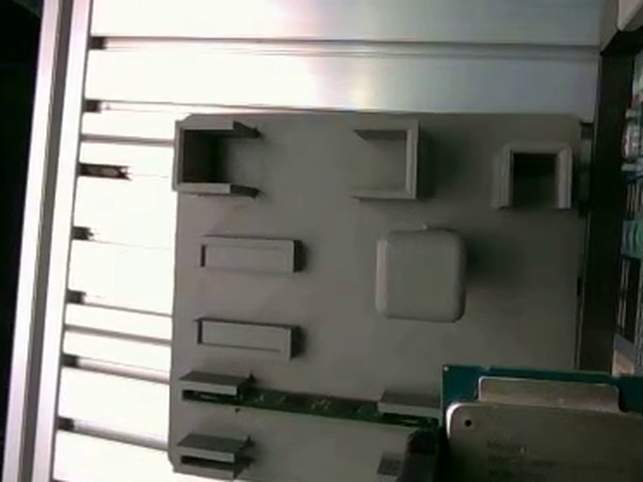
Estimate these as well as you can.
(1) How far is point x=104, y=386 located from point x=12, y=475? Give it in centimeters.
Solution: approximately 7.2 centimeters
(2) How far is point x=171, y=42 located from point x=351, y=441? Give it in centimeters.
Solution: approximately 22.3 centimeters
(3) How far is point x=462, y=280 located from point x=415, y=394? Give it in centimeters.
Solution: approximately 12.8 centimeters
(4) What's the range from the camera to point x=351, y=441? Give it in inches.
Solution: approximately 13.3 inches
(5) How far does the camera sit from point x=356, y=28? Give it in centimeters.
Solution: approximately 33.5 centimeters
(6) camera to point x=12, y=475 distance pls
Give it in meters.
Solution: approximately 0.368 meters
